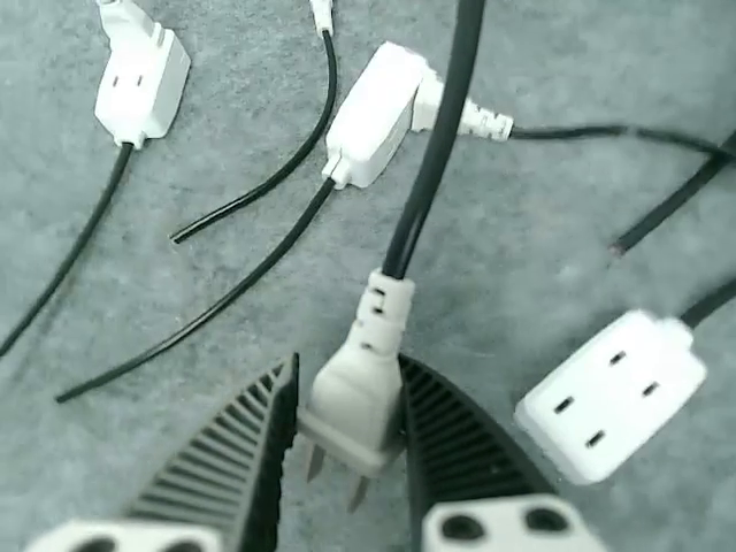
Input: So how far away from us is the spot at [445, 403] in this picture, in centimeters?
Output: 10.5 cm
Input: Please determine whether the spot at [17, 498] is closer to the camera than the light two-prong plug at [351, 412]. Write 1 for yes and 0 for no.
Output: 0
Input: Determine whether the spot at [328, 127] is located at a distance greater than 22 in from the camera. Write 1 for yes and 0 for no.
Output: 0
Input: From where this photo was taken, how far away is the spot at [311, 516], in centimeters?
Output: 16.5 cm
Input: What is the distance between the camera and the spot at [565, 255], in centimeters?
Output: 18.8 cm
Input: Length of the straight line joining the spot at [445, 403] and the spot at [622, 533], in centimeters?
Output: 9.2 cm
